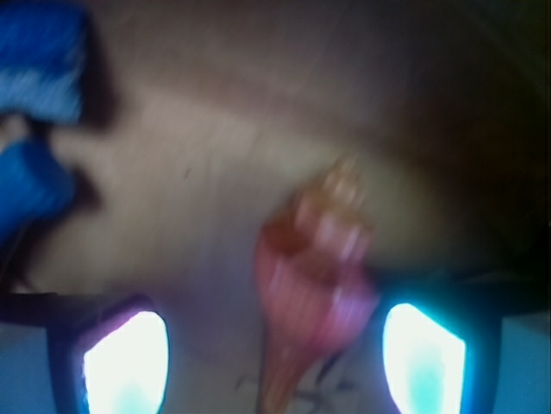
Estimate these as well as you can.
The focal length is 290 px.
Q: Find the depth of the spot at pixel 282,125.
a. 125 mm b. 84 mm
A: b
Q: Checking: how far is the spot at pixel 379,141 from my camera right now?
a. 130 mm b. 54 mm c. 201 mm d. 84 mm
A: d
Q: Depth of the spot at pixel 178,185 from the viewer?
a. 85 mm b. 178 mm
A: a
